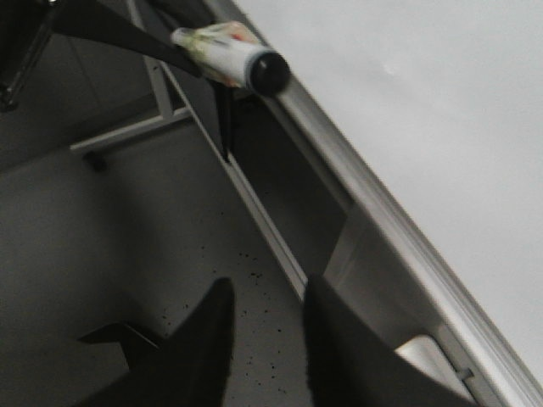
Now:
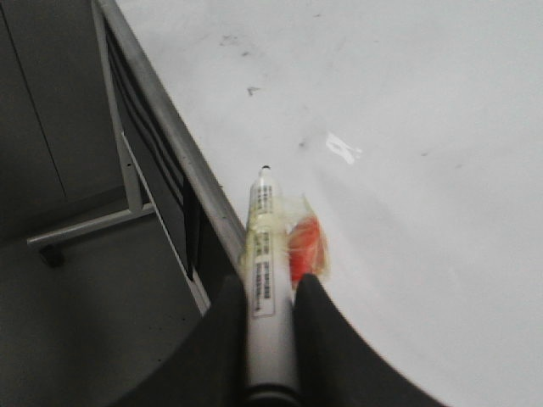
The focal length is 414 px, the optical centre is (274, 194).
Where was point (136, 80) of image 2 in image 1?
out of view
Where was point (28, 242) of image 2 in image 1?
[71, 148]
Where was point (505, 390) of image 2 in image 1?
[521, 136]
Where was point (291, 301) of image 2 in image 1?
moved
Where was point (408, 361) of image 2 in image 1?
[431, 132]
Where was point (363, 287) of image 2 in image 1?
[391, 78]
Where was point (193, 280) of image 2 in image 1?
[229, 162]
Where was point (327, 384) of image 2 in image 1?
on the gripper
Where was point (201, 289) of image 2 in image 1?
[238, 169]
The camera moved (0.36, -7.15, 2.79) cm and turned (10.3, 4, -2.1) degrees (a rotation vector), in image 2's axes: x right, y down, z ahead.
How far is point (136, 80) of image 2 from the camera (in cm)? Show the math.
Match in image 1: out of view, so can't triangulate
Depth: about 40.1 cm
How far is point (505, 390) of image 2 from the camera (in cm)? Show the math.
Match in image 1: (521, 136)
Lens distortion: small
Corrected for the turn = (521, 136) rotated by (-10.3, -4, 2.1) degrees = (482, 220)
Disparity in y = 220 - 390 = -170 px
Pixels from centre = 220 - 194 = 26 px
Depth = (focal length * move down - pixels from centre * move ahead) / disparity = (414 * (-7.15) - 26 * 2.79) / (-170) = (-2960.1 - 72.54) / (-170) = -3032.64 / (-170) = 17.8 cm
